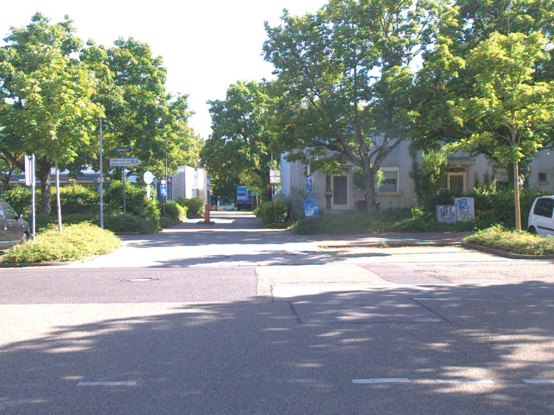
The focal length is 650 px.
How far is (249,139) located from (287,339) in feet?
166

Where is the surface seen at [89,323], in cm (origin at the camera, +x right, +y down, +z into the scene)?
(-237, 140, 821)

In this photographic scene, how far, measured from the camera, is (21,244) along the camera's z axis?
58.0 feet

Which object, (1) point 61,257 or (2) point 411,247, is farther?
(2) point 411,247

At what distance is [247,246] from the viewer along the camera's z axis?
21.1m

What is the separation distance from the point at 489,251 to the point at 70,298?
12.9 metres

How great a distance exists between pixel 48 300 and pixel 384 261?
9378 millimetres

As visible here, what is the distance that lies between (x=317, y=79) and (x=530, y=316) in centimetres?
2118

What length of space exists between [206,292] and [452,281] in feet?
14.9

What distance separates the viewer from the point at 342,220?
2679cm

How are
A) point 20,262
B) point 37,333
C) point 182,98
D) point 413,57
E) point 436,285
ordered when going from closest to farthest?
1. point 37,333
2. point 436,285
3. point 20,262
4. point 413,57
5. point 182,98

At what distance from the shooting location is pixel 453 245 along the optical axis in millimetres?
21273

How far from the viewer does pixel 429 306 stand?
9.19 meters

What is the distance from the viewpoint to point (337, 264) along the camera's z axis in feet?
52.1

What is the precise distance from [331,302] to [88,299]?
3827 millimetres

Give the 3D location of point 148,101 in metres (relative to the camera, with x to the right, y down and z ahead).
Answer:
(-5.34, -4.21, 27.00)

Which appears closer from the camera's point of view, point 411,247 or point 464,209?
point 411,247

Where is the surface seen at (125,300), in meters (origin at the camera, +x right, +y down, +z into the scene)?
(-2.32, 1.36, 9.98)

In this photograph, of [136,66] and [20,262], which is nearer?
[20,262]

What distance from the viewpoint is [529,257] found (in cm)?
1728

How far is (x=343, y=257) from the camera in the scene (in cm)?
1825

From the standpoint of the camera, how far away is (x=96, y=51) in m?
24.3

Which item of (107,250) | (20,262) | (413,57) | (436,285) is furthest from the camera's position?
(413,57)
